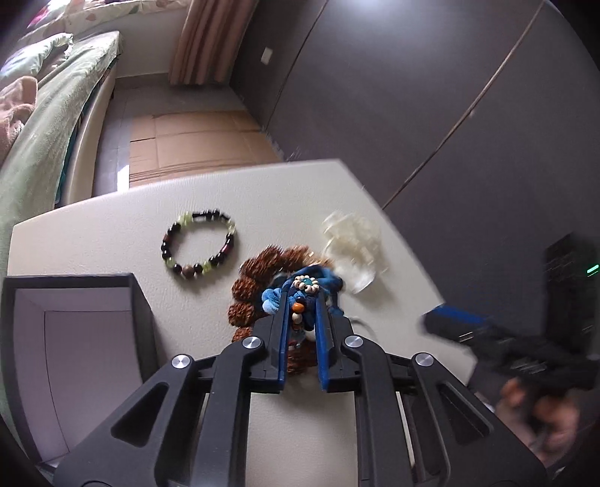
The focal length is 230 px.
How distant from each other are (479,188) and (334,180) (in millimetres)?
424

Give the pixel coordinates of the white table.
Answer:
(94, 240)

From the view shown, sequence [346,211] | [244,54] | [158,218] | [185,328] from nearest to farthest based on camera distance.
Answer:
[185,328]
[158,218]
[346,211]
[244,54]

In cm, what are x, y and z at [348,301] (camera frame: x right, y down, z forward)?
(4.5, 5.7, 20.7)

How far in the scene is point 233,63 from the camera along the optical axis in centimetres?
118.3

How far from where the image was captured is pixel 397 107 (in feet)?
1.811

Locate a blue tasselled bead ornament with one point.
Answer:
(306, 296)

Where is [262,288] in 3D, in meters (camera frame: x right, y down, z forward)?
(-0.027, 0.034, 0.160)

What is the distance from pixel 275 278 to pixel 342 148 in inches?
27.99

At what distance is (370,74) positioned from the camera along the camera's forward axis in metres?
0.579

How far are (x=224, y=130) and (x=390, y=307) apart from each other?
1.121 metres

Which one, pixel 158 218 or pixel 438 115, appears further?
pixel 438 115

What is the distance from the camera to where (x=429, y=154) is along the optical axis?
52.5 cm

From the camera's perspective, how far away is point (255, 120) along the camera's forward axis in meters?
1.176

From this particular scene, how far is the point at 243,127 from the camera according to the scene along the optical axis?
43.18 inches

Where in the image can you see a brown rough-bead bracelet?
(259, 277)

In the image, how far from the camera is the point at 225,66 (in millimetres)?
1142

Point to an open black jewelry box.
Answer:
(71, 337)

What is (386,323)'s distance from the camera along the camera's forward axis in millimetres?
208

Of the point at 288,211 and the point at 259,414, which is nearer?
the point at 259,414

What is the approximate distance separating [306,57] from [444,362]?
3.547 ft
